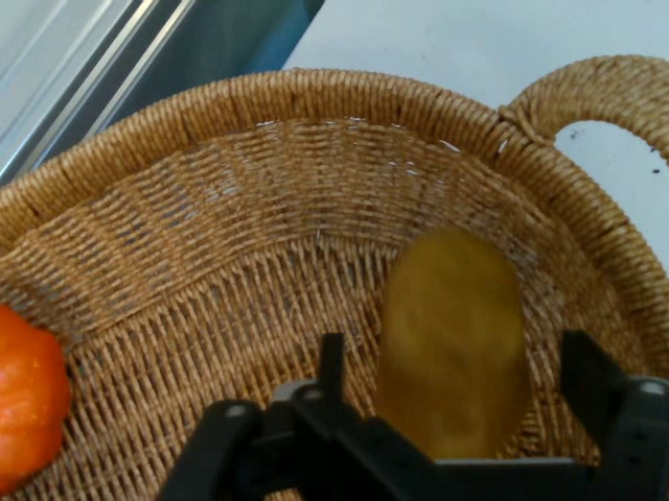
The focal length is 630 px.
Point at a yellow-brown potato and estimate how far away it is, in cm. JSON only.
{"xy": [452, 338], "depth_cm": 24.7}
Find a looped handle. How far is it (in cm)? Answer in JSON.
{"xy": [591, 99], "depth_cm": 19.5}
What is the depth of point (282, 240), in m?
0.296
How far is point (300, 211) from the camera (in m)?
0.292
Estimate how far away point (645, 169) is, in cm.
31.0
